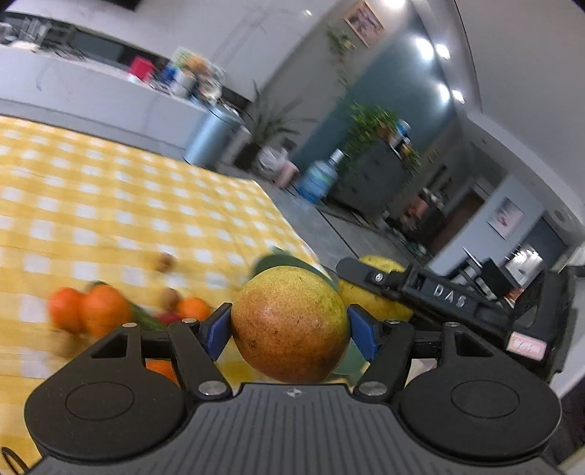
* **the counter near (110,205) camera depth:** 33 centimetres
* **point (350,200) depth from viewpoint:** 320 centimetres
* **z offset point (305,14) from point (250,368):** 126 centimetres
